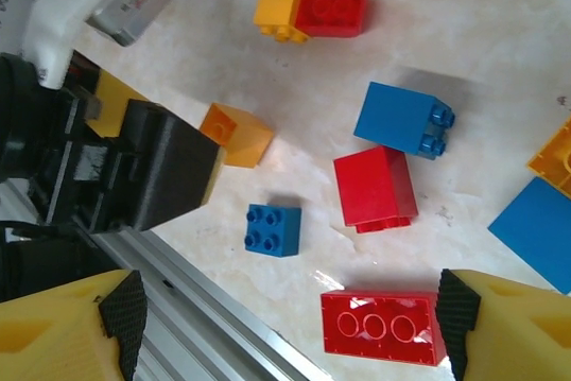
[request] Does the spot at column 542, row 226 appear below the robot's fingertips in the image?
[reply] No
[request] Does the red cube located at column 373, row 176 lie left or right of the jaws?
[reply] Right
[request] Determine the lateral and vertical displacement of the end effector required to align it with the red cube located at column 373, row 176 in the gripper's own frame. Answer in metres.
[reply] 0.044 meters to the right, 0.046 meters down
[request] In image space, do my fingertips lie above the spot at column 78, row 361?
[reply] Yes
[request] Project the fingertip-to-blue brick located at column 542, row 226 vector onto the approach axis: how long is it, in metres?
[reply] 0.071 meters
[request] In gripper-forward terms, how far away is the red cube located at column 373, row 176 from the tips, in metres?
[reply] 0.122 meters
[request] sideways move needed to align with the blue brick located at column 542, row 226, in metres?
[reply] 0.106 meters to the right
